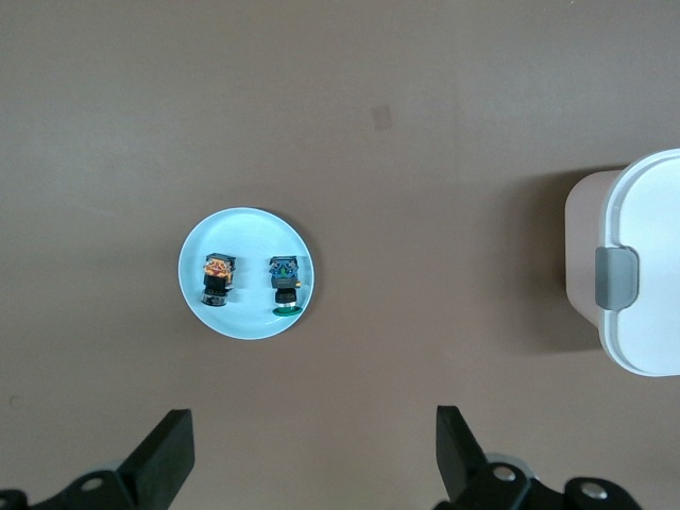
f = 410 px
To be in line with the blue plate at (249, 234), the fingertips should slide 119 millimeters to the left.
Only counting the approach direction, the blue plate is forward of the fingertip plane by 404 millimeters.
In the wrist camera image, pointing straight at the blue plate requires the gripper to move up.
